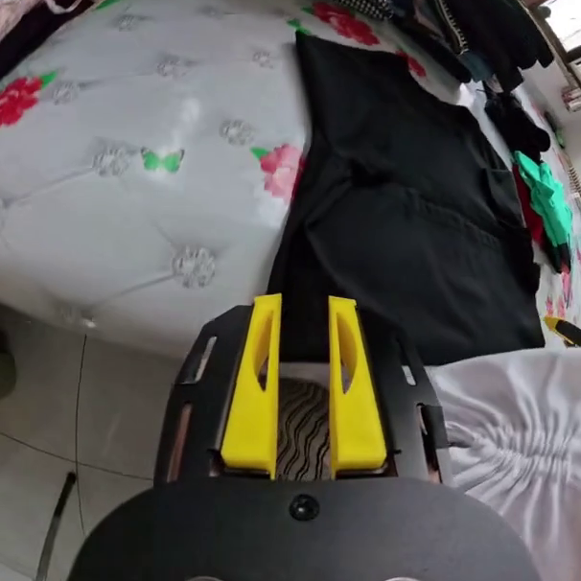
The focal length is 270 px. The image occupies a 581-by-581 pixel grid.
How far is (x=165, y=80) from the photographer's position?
192 mm

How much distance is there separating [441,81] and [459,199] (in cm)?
31.6

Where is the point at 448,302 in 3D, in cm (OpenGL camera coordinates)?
(17.7, -1.2, -26.8)

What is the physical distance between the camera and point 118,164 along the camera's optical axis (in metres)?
0.169

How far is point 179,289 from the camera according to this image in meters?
0.181

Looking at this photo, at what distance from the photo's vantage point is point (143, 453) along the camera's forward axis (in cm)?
71.5

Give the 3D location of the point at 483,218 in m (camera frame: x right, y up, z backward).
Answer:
(0.286, 0.111, -0.327)

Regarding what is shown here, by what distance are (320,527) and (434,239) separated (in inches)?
12.13

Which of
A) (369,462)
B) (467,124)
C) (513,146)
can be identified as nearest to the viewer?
(369,462)

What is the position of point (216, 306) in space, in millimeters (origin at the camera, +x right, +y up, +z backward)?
(-54, -11, -189)

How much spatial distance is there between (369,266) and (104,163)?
0.239 meters

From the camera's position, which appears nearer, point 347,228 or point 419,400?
point 419,400

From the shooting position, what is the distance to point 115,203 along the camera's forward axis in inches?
6.54

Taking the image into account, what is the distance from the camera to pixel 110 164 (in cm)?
16.7

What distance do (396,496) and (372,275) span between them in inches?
8.27

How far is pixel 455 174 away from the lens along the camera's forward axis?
1.043ft

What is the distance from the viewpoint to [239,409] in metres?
0.072

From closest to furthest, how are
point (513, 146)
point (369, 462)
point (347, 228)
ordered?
point (369, 462), point (347, 228), point (513, 146)

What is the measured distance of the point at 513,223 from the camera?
0.351 metres

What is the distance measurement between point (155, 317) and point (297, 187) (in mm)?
157

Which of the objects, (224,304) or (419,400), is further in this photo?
(224,304)

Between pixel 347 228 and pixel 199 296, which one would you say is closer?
pixel 199 296

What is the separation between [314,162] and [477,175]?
305mm
